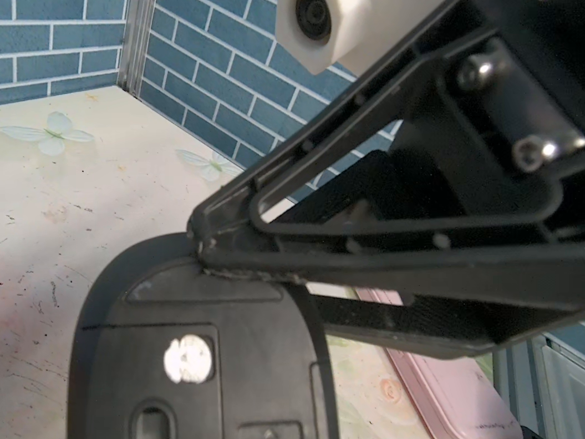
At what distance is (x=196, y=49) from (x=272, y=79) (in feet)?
0.49

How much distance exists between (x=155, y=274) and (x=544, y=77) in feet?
0.27

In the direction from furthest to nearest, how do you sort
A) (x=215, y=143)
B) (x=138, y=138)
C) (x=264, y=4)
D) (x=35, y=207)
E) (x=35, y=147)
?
(x=215, y=143) → (x=264, y=4) → (x=138, y=138) → (x=35, y=147) → (x=35, y=207)

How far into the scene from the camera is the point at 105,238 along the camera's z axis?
0.36 m

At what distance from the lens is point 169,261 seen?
7.2 cm

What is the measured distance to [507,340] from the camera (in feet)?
0.37

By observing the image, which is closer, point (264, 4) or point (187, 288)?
point (187, 288)

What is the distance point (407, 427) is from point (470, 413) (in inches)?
2.36

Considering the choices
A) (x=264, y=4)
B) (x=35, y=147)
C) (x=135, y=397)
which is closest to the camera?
(x=135, y=397)

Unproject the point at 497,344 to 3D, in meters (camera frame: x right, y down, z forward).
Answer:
(0.053, 0.032, 0.114)

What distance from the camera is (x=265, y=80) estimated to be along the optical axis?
2.012 feet

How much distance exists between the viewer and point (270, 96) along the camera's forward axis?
2.035 feet

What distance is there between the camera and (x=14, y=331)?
24.6 cm

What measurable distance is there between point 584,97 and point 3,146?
50.1 cm

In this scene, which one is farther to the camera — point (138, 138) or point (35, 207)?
point (138, 138)

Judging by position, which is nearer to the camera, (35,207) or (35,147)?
(35,207)

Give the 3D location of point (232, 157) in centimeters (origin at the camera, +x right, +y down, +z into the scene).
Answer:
(-11.5, -10.4, 67.9)

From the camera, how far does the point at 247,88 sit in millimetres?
627

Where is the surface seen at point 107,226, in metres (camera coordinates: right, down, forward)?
(-0.202, 0.007, 0.374)

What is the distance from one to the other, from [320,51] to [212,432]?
128 millimetres

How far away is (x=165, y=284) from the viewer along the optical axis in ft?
0.23

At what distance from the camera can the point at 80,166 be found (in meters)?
0.42

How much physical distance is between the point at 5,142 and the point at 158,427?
18.82 inches
